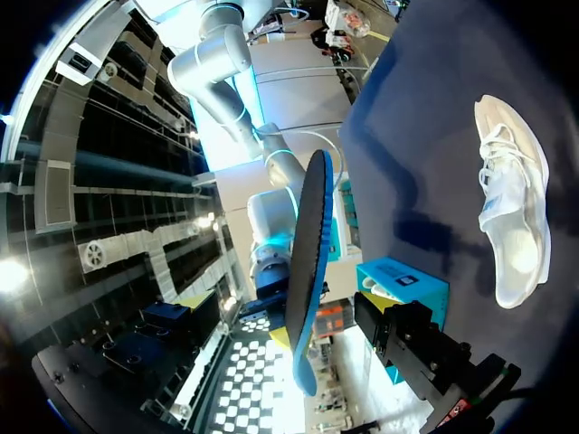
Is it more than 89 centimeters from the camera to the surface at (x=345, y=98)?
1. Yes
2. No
1. Yes
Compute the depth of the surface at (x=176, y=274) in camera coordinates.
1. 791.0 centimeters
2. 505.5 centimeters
2. 505.5 centimeters
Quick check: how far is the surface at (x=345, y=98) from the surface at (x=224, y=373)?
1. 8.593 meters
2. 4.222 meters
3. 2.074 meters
1. 8.593 meters
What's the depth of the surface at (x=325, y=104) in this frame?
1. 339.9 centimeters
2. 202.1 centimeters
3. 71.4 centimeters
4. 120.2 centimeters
2. 202.1 centimeters
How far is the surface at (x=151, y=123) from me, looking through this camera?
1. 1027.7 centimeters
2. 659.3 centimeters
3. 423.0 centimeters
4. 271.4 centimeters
3. 423.0 centimeters
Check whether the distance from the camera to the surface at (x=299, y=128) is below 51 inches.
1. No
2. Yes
1. No
